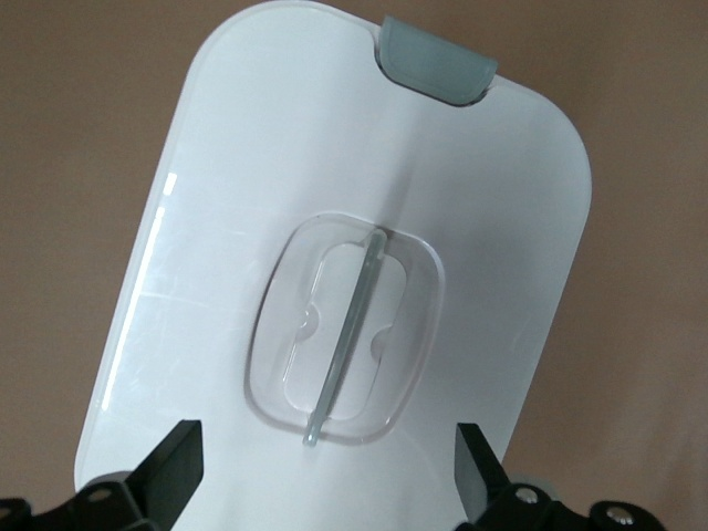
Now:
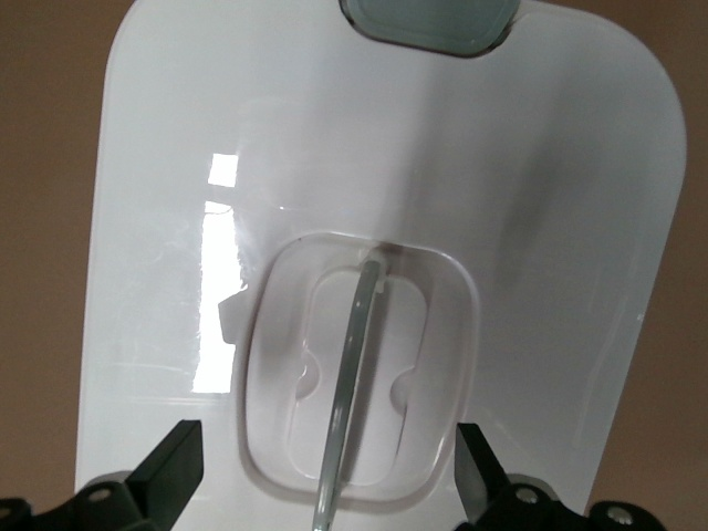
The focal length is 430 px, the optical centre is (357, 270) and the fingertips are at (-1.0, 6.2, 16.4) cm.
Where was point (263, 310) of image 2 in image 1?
[281, 268]
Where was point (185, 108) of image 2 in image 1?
[248, 107]
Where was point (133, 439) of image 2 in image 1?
[155, 362]
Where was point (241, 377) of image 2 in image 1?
[254, 321]
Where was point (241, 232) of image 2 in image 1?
[275, 205]
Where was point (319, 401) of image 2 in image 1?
[316, 345]
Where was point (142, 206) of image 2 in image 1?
[201, 174]
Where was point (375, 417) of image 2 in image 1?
[357, 363]
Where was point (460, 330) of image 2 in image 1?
[428, 301]
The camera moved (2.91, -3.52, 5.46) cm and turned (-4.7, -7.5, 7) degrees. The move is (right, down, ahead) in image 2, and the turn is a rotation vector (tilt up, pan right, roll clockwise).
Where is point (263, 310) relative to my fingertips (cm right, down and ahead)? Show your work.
In image 1: (281, 268)
Lens distortion: small
With the camera's turn undone = (281, 268) rotated by (4.7, 7.5, -7) degrees = (336, 239)
Shift in x = 336 − 263 = 73 px
Pixels from centre = 336 − 357 = -21 px
Depth = (focal length × move right − pixels from centre × move ahead) / shift = (430 × 2.91 − (-21) × 5.46) / 73 = (1251.3 − (-114.66)) / 73 = 1365.96 / 73 = 18.7 cm
Right of the camera = (x − centre x) × depth / focal length = (263 − 357) × 18.7 / 430 = -4.1 cm
Down from the camera = (y − centre y) × depth / focal length = (310 − 270) × 18.7 / 430 = 1.7 cm
Offset = (right, down, depth) − fingertips = (-4.1, 1.7, 18.7) − (-1.0, 6.2, 16.4) = (-3.1, -4.5, 2.3) cm
Would closing now pinch that exact spot? no
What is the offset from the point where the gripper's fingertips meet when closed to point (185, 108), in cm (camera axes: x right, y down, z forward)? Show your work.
In image 1: (248, 107)
Lens distortion: small
With the camera's turn undone = (248, 107) rotated by (4.7, 7.5, -7) degrees = (282, 82)
Shift in x = 282 − 185 = 97 px
Pixels from centre = 282 − 357 = -75 px
Depth = (focal length × move right − pixels from centre × move ahead) / shift = (430 × 2.91 − (-75) × 5.46) / 97 = (1251.3 − (-409.5)) / 97 = 1660.8 / 97 = 17.1 cm
Right of the camera = (x − centre x) × depth / focal length = (185 − 357) × 17.1 / 430 = -6.8 cm
Down from the camera = (y − centre y) × depth / focal length = (108 − 270) × 17.1 / 430 = -6.4 cm
Offset = (right, down, depth) − fingertips = (-6.8, -6.4, 17.1) − (-1.0, 6.2, 16.4) = (-5.8, -12.6, 0.7) cm
Would closing now pinch that exact spot? no
